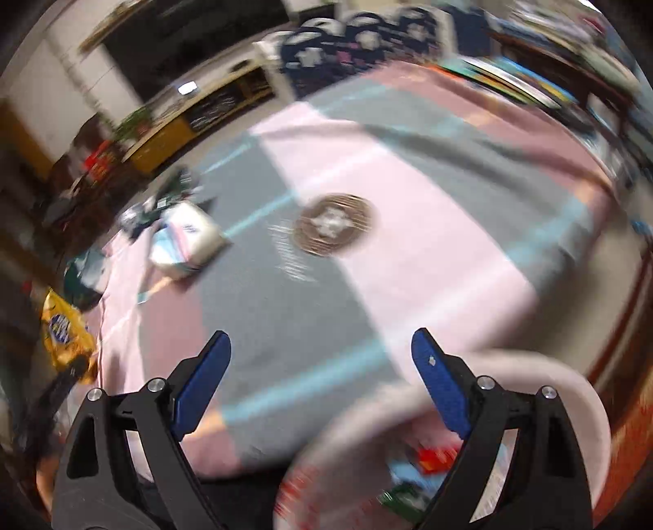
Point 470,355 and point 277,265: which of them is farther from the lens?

point 277,265

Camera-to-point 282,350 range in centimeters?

20

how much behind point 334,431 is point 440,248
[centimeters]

6

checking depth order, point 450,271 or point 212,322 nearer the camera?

point 450,271

